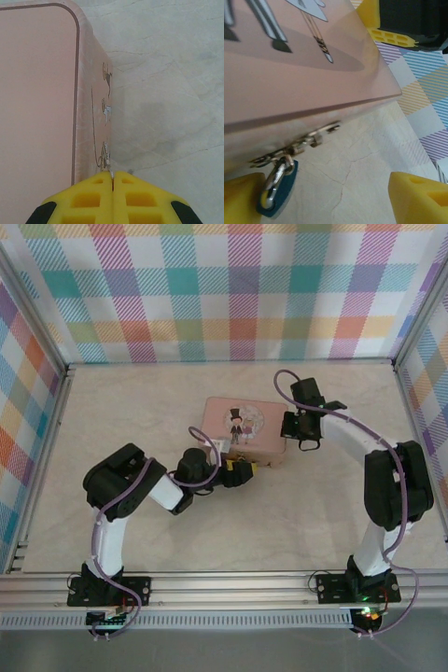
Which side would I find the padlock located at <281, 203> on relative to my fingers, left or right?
Left
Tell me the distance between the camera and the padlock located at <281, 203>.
Roughly 3.0 inches
